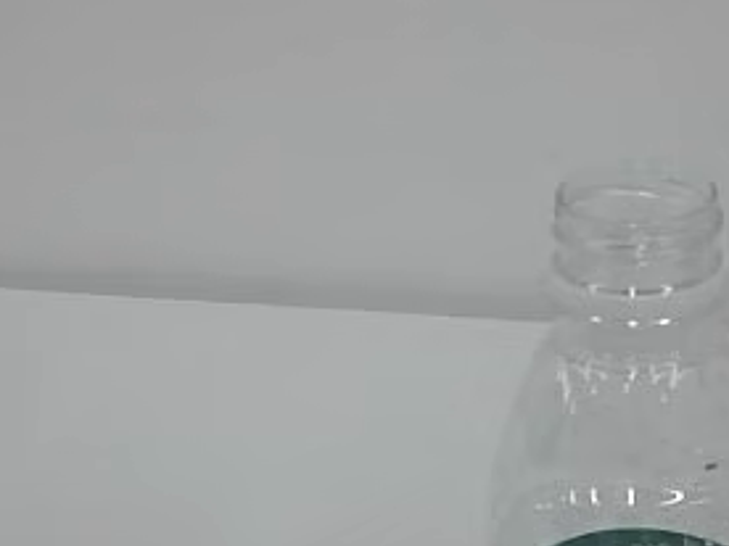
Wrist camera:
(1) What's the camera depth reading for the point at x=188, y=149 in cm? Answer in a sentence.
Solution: From where the picture was taken, the point at x=188, y=149 is about 57.8 centimeters away.
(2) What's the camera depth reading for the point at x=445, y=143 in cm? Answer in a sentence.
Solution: From where the picture was taken, the point at x=445, y=143 is about 54.3 centimeters away.
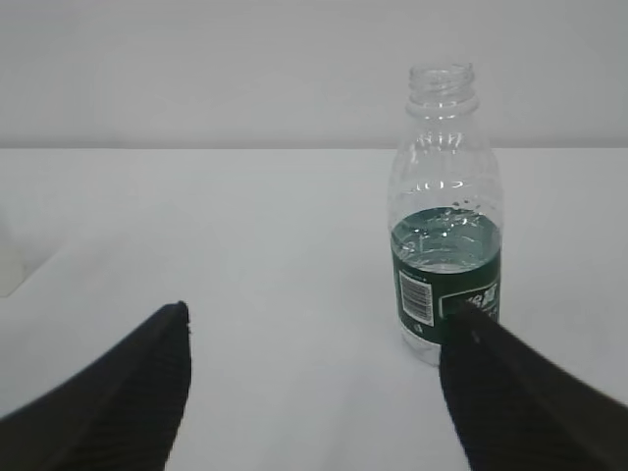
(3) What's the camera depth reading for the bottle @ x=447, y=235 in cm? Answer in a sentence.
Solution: From where the picture was taken, the bottle @ x=447, y=235 is about 24.5 centimeters away.
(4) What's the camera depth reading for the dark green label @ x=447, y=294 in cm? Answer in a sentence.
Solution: From where the picture was taken, the dark green label @ x=447, y=294 is about 25.6 centimeters away.
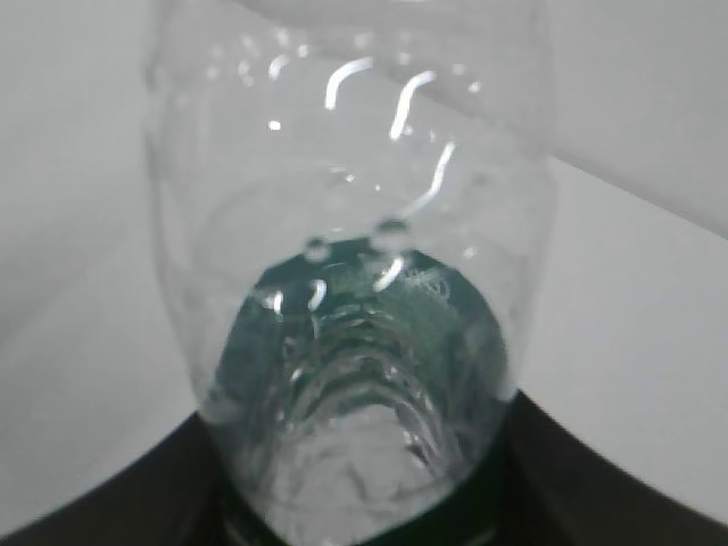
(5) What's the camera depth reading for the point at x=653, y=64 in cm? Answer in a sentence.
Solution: From where the picture was taken, the point at x=653, y=64 is about 44.1 centimeters away.
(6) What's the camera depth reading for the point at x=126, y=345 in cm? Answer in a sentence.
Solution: From where the picture was taken, the point at x=126, y=345 is about 31.1 centimeters away.
